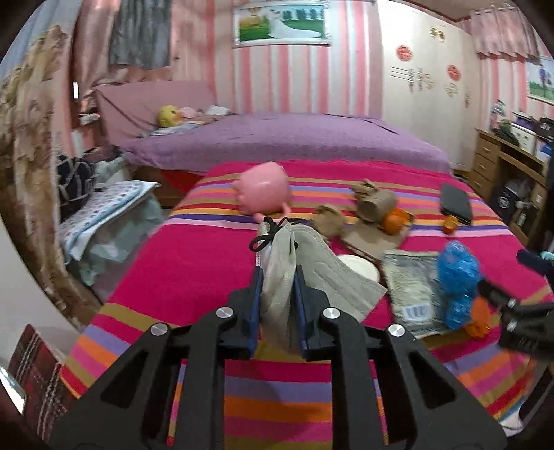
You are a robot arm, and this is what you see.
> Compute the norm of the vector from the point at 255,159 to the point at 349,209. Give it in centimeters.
Roughly 80.8cm.
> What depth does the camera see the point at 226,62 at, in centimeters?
Roughly 234.6cm.
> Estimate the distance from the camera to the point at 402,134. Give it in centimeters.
Roughly 129.1cm.
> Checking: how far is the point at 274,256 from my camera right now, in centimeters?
Roughly 11.2cm.
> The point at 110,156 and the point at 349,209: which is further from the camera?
The point at 110,156.
